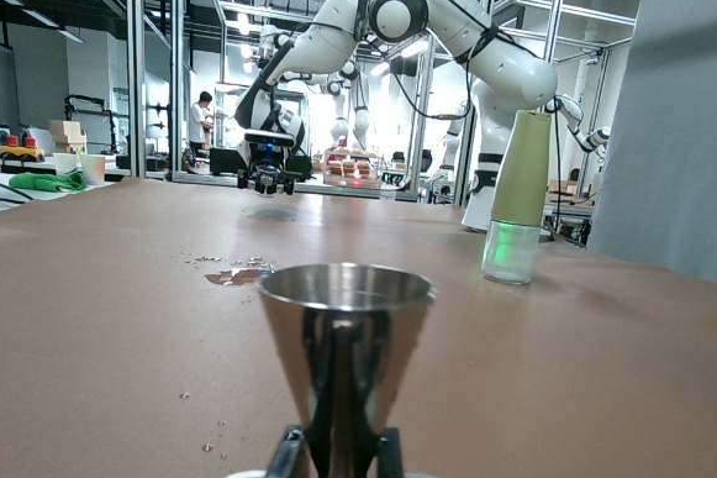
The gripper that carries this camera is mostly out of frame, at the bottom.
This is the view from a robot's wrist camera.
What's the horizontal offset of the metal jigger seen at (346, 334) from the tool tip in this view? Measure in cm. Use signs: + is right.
0.5
